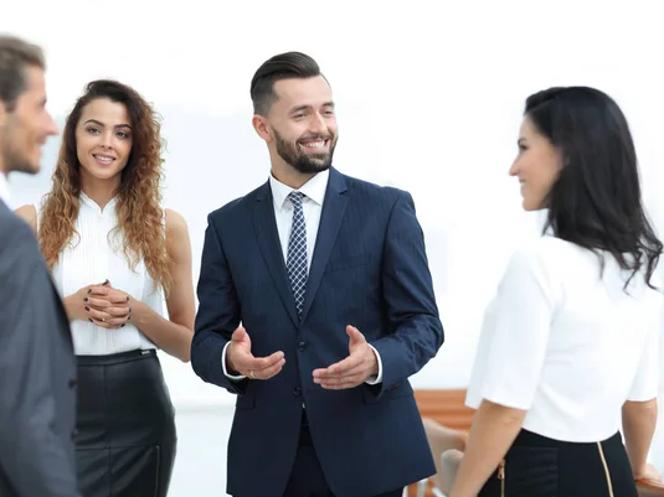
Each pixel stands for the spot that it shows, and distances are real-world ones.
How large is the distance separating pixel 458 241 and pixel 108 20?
2003mm

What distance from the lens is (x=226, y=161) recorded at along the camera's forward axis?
4.68m

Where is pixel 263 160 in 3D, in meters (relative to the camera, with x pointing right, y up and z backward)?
(-0.33, 0.42, -4.70)

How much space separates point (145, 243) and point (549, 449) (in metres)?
1.64

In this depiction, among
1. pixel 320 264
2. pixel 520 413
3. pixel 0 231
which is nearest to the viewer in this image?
pixel 0 231

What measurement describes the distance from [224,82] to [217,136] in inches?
10.3

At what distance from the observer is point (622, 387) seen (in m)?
2.03

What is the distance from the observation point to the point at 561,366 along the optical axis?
1.98 meters

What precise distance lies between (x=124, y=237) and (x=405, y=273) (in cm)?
107

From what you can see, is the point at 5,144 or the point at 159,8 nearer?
the point at 5,144

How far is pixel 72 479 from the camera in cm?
170

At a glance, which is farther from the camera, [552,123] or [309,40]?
[309,40]

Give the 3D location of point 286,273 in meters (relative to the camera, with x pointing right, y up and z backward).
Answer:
(-0.12, -0.07, -2.62)

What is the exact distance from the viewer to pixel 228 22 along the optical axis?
4645 millimetres

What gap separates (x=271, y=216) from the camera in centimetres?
271

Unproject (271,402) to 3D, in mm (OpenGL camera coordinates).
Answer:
(-163, -412, -2609)

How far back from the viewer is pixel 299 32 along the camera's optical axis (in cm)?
471

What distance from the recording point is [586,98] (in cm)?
203

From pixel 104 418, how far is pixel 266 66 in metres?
1.18

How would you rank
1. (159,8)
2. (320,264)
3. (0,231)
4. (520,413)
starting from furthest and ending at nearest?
(159,8)
(320,264)
(520,413)
(0,231)

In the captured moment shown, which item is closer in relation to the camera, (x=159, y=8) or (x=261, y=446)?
(x=261, y=446)

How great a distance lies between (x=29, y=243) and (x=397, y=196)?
49.8 inches

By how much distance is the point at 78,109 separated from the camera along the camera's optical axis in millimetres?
3219
